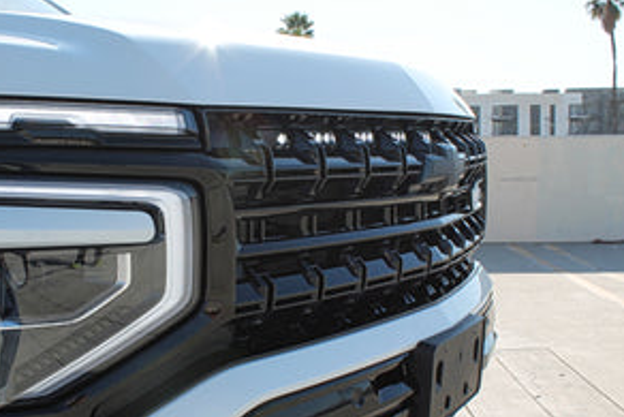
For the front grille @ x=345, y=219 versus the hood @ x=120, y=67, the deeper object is the front grille.
